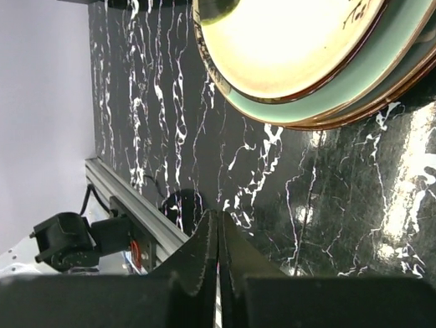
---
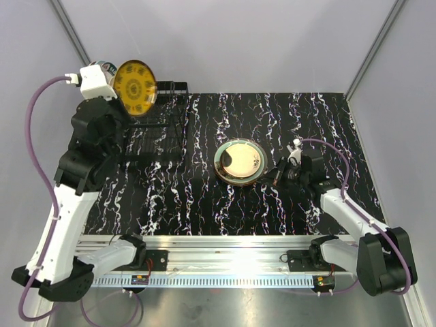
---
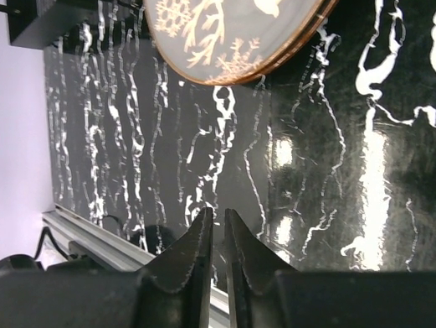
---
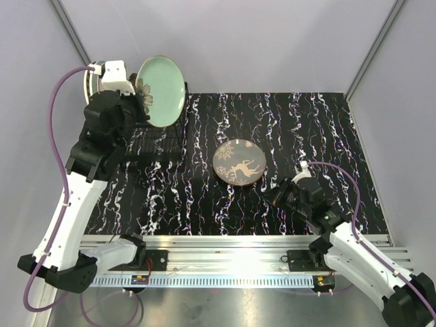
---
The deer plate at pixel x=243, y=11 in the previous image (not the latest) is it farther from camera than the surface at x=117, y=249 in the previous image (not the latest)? No.
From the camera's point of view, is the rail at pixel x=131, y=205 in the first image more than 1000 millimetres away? No.
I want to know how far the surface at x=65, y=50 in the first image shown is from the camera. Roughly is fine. About 724 millimetres.
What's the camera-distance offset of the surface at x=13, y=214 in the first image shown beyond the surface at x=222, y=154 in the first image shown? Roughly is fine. About 422 millimetres.
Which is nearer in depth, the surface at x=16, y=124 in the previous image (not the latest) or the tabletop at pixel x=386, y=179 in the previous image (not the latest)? The tabletop at pixel x=386, y=179 in the previous image (not the latest).
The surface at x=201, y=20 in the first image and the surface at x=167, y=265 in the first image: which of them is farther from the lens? The surface at x=201, y=20 in the first image.
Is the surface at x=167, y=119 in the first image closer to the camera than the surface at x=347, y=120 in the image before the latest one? No.
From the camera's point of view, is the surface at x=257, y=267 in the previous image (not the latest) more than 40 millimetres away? Yes.
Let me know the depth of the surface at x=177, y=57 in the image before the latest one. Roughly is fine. About 277 millimetres.
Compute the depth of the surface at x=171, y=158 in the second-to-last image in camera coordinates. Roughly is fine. About 351 millimetres.
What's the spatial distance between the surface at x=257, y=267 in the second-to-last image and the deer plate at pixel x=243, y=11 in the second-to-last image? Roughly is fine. About 202 millimetres.
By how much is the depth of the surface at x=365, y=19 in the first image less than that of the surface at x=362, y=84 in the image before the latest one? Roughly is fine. 49 millimetres.
